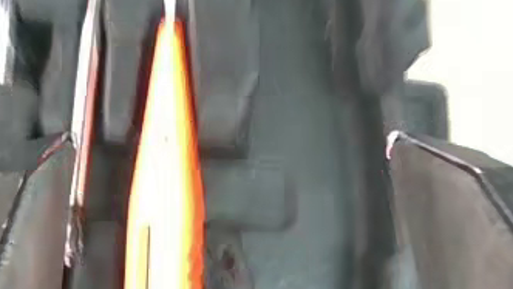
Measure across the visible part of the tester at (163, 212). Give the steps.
Real span ≈ 2.1 cm
Opposite edges: (127, 211), (205, 214)
Apparent span = √((205 - 127)² + (214 - 211)²) = 78 px
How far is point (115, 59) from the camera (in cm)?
16.4
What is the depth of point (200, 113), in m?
0.162
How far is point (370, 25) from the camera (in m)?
0.177
